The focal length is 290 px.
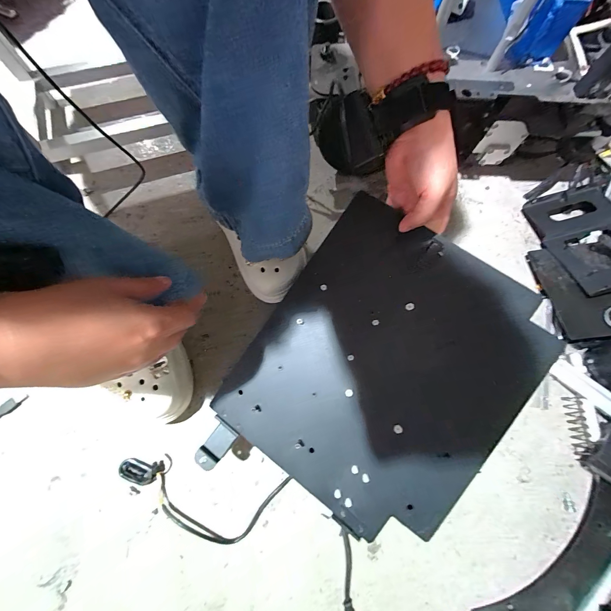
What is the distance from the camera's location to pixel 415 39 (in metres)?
0.241

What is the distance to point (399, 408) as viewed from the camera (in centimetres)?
32.8

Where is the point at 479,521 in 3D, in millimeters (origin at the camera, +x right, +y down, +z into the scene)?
(246, 304, 405)

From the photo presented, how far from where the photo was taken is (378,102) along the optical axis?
0.278m

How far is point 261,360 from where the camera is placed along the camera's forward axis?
36.0 cm

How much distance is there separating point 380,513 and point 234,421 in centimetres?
19.6

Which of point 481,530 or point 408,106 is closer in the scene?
point 408,106

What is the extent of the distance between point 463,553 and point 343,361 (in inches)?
12.72

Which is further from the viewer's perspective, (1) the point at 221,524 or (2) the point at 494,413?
(1) the point at 221,524

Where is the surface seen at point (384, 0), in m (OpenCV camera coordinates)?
(0.065, -0.253, 0.238)

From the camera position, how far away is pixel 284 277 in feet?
1.391

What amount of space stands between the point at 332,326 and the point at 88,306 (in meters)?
0.241

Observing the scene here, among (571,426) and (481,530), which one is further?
(571,426)

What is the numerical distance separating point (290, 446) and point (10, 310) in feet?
0.947

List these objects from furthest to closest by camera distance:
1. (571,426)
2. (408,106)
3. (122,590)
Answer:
(571,426), (122,590), (408,106)

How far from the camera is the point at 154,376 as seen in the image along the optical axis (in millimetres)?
374

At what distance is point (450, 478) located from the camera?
1.021 ft

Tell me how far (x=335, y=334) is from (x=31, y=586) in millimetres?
502

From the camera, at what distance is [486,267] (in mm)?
329

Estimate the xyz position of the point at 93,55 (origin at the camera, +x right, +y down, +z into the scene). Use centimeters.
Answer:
(-60.6, -71.6, 82.1)

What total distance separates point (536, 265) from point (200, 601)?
0.725 m

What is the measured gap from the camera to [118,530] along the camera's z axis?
1.280 ft

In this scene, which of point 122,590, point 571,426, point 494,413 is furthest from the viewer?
point 571,426
